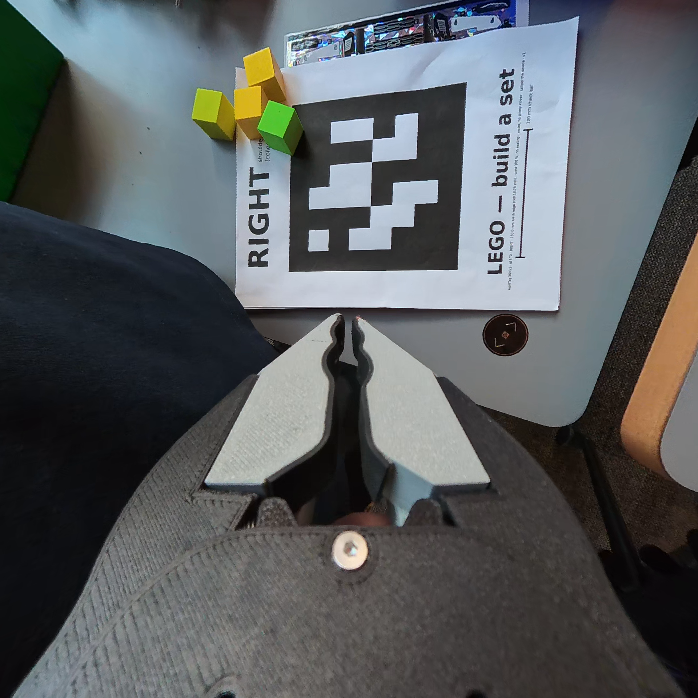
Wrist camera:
Quick sanity check: the table at (151, 181) more than 70 centimeters out from the camera? (yes/no)
Answer:
No
How much is the distance from the point at (177, 463) to the shiny printed sheet at (400, 28), in cm?
Answer:
Approx. 35.8 centimeters
Which is further into the scene, the shiny printed sheet at (400, 28) or the point at (29, 654)?
Answer:
The shiny printed sheet at (400, 28)
The white printed marker sheet at (400, 287) or the point at (347, 492), farther from camera?
Answer:
The white printed marker sheet at (400, 287)
What distance separates the point at (177, 463) from the camera, in cm?
Answer:
Approx. 6.8 centimeters
